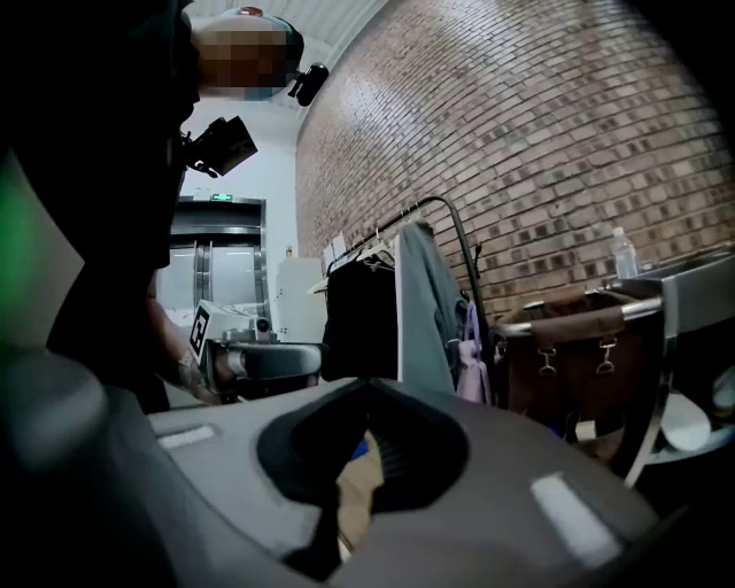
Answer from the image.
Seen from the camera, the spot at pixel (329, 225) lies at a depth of 1.737m.
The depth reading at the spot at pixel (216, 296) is 2.062m.
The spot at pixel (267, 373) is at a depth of 0.144m.
